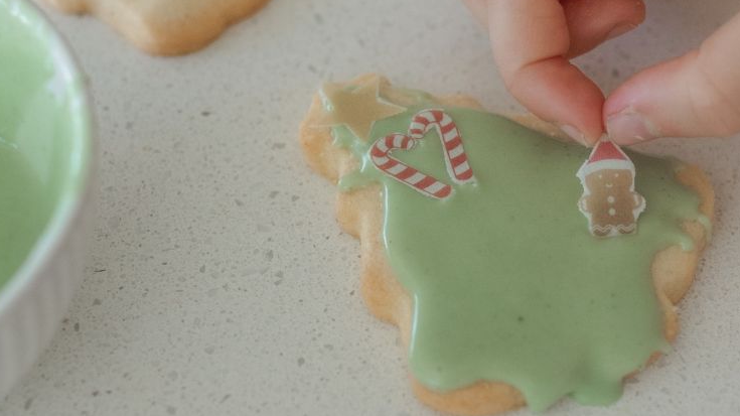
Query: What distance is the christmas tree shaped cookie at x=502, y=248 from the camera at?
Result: roughly 35.7 centimeters
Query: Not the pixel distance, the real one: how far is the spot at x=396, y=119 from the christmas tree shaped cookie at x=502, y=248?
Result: roughly 3.7 centimeters
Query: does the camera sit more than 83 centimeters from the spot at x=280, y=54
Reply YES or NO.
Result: NO
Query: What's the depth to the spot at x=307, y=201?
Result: roughly 37.5 centimeters
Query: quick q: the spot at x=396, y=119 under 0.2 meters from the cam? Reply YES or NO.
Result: NO
